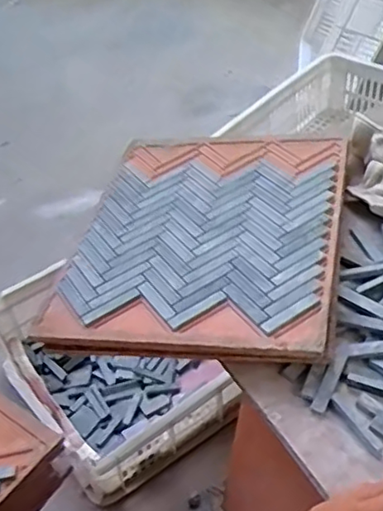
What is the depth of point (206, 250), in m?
0.738
